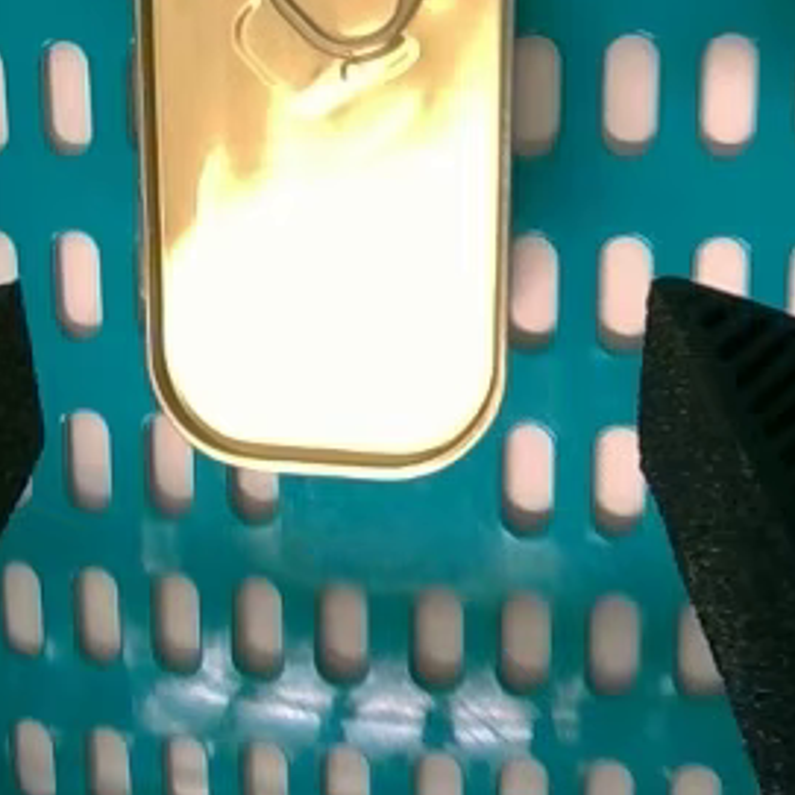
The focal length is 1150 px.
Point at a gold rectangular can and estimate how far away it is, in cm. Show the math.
Position in the image: (335, 244)
Opposite edges: (139, 133), (508, 133)
Apparent size = 508 - 139 = 369 px
Real size ≈ 5.9 cm
Distance = focal length · real size / apparent size = 1150 · 5.9 / 369 = 18.4 cm
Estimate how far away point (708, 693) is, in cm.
23.8
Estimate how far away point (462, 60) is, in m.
0.175
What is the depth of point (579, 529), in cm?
23.4
